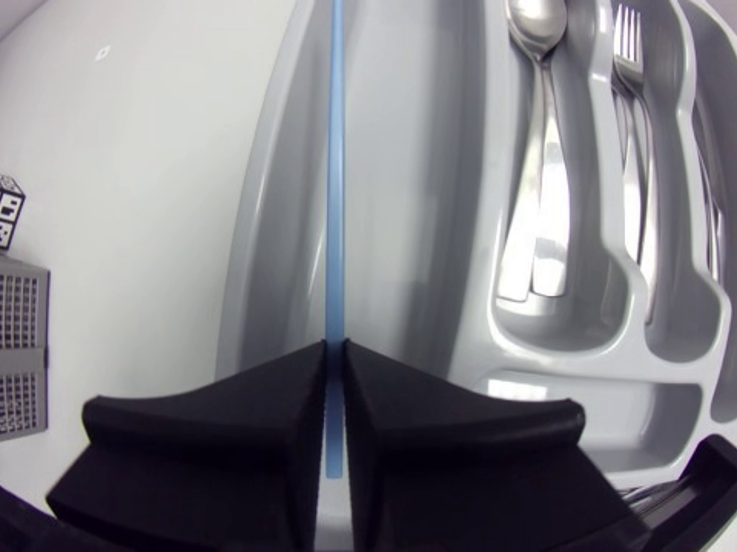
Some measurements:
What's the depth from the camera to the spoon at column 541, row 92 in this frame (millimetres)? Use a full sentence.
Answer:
From the lens, the spoon at column 541, row 92 is about 151 millimetres away.
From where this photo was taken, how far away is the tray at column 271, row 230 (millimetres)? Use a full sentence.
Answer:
In this image, the depth of the tray at column 271, row 230 is roughly 127 millimetres.
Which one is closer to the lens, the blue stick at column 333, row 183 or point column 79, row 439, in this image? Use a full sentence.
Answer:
Between the blue stick at column 333, row 183 and point column 79, row 439, the one more in the foreground is the blue stick at column 333, row 183.
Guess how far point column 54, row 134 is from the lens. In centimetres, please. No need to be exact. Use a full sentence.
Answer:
Point column 54, row 134 is at a depth of 20 centimetres.
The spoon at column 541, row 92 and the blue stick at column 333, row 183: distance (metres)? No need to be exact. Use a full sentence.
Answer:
A straight line from the spoon at column 541, row 92 to the blue stick at column 333, row 183 would be 0.13 metres long.
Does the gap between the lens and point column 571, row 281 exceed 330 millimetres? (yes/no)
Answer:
no
